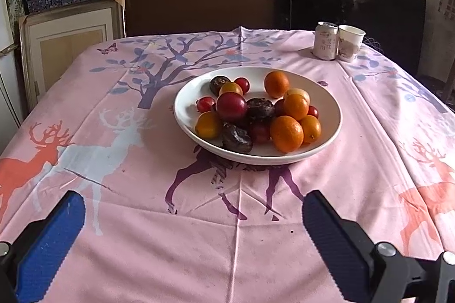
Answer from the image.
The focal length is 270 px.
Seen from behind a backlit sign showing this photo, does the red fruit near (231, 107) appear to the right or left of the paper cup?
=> Right
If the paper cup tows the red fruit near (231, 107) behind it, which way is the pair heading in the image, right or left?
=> Right
